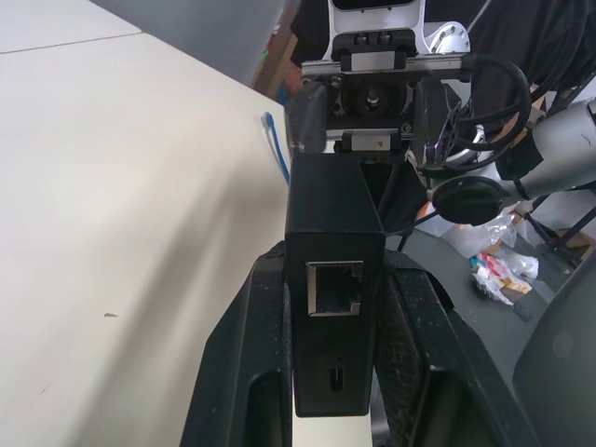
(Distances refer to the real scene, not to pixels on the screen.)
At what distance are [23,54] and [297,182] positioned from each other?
39.5cm

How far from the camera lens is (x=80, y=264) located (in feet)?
0.702

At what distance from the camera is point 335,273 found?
0.076 m

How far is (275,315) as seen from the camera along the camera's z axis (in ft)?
0.220

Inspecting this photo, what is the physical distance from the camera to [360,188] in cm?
9.1

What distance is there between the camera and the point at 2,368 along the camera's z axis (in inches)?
6.22

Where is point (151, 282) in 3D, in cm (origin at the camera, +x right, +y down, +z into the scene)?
(-9.2, 3.6, 22.9)

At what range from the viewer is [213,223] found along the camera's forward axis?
29.9 cm

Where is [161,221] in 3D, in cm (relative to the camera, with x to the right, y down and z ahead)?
(-10.2, -0.3, 27.3)

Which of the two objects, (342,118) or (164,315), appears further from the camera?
(164,315)

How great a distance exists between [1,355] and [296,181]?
0.163 m

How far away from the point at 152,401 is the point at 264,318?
146mm

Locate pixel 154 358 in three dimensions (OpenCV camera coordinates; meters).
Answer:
(-0.076, 0.071, 0.193)

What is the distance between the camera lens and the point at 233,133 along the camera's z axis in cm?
44.1

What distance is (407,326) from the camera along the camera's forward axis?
6.4cm

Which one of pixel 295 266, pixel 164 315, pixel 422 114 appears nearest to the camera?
pixel 295 266

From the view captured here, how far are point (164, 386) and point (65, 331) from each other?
0.057 m

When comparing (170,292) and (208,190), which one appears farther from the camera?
(208,190)

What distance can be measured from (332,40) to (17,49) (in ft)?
1.128

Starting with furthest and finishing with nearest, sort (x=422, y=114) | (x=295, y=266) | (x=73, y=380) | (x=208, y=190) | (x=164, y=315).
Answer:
(x=208, y=190) → (x=164, y=315) → (x=73, y=380) → (x=422, y=114) → (x=295, y=266)

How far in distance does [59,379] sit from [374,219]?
0.553ft

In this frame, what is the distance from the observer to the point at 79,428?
0.508 feet
